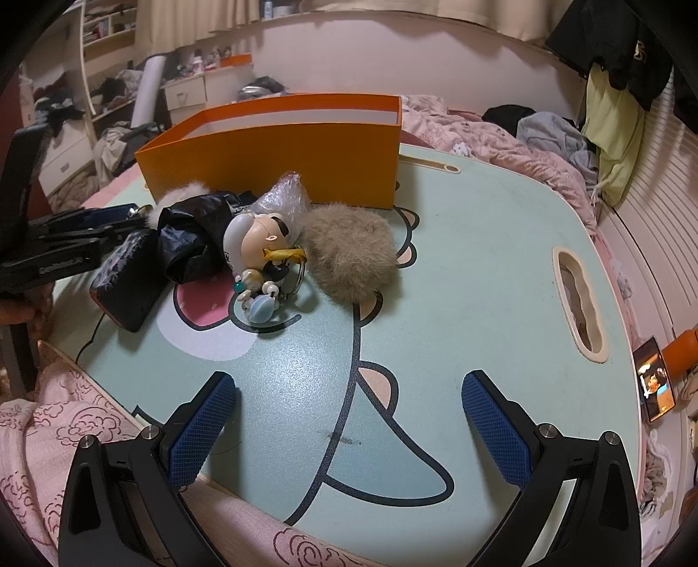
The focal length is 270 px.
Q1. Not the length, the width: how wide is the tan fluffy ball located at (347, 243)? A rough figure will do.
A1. 4 cm

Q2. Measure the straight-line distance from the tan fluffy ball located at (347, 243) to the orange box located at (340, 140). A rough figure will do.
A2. 8 cm

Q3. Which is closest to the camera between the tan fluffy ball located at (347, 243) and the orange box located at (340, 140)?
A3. the tan fluffy ball

